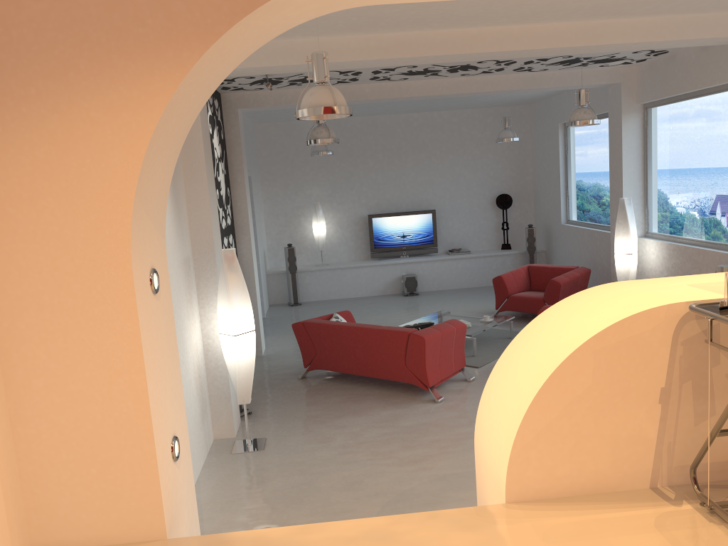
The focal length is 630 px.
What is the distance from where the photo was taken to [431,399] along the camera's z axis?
6480 mm

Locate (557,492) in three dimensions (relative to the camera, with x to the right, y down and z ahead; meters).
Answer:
(0.76, 0.86, 2.46)

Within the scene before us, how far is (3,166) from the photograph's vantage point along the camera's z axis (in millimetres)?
2150

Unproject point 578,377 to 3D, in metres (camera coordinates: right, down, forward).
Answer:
(0.82, 0.40, 2.40)

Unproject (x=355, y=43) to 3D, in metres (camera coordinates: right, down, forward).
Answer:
(-0.08, -1.98, 5.44)

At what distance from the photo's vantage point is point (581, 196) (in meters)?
10.8

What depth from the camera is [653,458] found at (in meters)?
2.47

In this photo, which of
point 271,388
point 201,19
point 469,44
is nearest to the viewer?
point 201,19

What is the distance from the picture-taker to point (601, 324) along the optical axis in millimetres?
2428

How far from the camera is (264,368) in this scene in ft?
26.3

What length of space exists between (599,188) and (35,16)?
9392 mm

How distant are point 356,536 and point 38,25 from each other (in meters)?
2.08

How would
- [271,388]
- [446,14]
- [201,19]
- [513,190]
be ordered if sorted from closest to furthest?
1. [201,19]
2. [446,14]
3. [271,388]
4. [513,190]

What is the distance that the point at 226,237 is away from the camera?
760cm

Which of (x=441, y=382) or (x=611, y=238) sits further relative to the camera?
(x=611, y=238)

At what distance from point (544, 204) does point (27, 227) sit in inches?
441

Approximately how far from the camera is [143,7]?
2.11 m

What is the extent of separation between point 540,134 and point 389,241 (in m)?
3.57

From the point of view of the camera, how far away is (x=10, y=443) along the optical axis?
227 cm

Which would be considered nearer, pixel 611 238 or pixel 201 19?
pixel 201 19

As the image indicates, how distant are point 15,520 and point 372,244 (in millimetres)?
10541

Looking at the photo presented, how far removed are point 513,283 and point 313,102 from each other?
6.34 m
